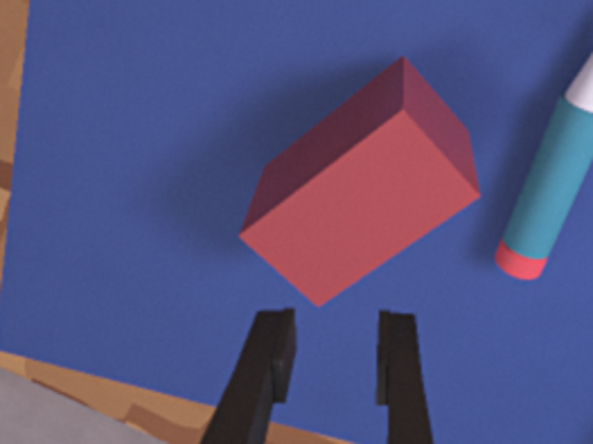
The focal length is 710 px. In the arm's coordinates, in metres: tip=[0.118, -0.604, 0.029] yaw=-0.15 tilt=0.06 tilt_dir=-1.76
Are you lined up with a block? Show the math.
Block: at (361, 185)
Spot straight below the gripper: (359, 152)
Offset right in the image ~ 0.001 m
Offset up in the image ~ -0.011 m
Image right, in the arm's axes = (cos(yaw), sin(yaw)) = (cos(-0.15), sin(-0.15)) = (0.989, -0.149)
Image up, in the arm's axes = (-sin(yaw), cos(yaw)) = (0.149, 0.989)
Move = offset right * image right + offset up * image up = 0.001 * (0.989, -0.149) + (-0.011) * (0.149, 0.989) = (-0.001, -0.011) m
New position = tip + move = (0.118, -0.604) + (-0.001, -0.011) = (0.117, -0.615) m
Length of the move = sqrt((-0.001)**2 + (-0.011)**2) = 0.011 m
Lined up (within 0.02 m)? 0.011 < 0.02, so yes
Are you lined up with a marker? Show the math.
Marker: at (562, 158)
Spot straight below the gripper: (359, 152)
Offset right in the image ~ 0.064 m
Offset up in the image ~ -0.016 m
Image right, in the arm's axes = (cos(yaw), sin(yaw)) = (cos(-0.15), sin(-0.15)) = (0.989, -0.149)
Image up, in the arm's axes = (-sin(yaw), cos(yaw)) = (0.149, 0.989)
Move = offset right * image right + offset up * image up = 0.064 * (0.989, -0.149) + (-0.016) * (0.149, 0.989) = (0.061, -0.025) m
New position = tip + move = (0.118, -0.604) + (0.061, -0.025) = (0.179, -0.629) m
Length of the move = sqrt(0.061**2 + (-0.025)**2) = 0.066 m
Lined up (within 0.02 m)? 0.066 >= 0.02, so no
